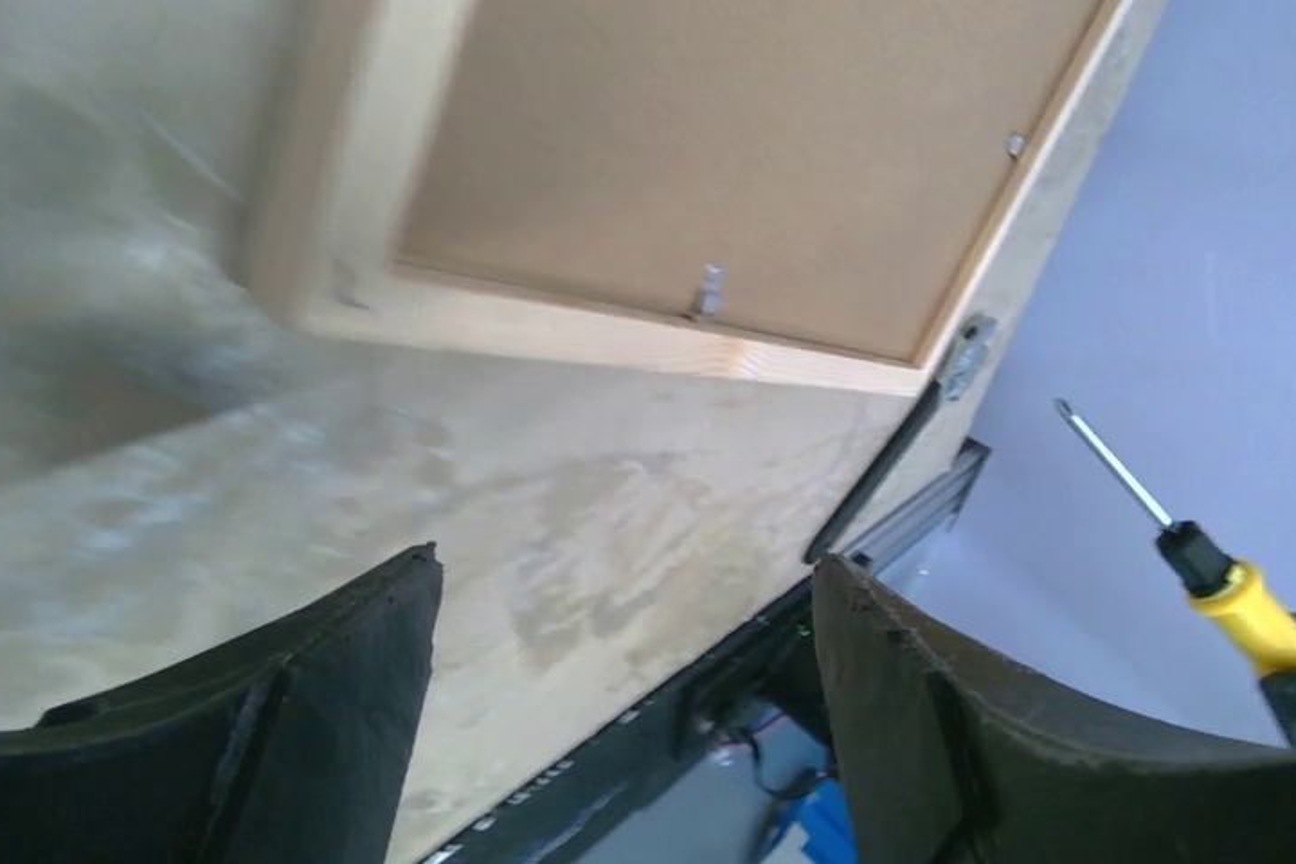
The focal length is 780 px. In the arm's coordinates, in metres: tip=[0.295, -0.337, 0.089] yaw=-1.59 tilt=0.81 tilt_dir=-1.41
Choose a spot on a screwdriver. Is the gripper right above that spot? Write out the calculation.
Screwdriver: pixel (1232, 598)
Spot straight below the gripper: (414, 399)
Error right in the picture: about 0.129 m
Error up in the picture: about -0.046 m
Picture right, in the arm's axes = (cos(yaw), sin(yaw)) = (cos(-1.59), sin(-1.59)) = (-0.019, -1.000)
Picture up, in the arm's axes = (-sin(yaw), cos(yaw)) = (1.000, -0.019)
Move = error right * picture right + error up * picture up = 0.129 * (-0.019, -1.000) + (-0.046) * (1.000, -0.019) = (-0.048, -0.128) m
New position = tip + move = (0.295, -0.337) + (-0.048, -0.128) = (0.247, -0.465) m
Length of the move = sqrt((-0.048)^2 + (-0.128)^2) = 0.137 m
Lined up (within 0.02 m)? 0.137 >= 0.02, so no
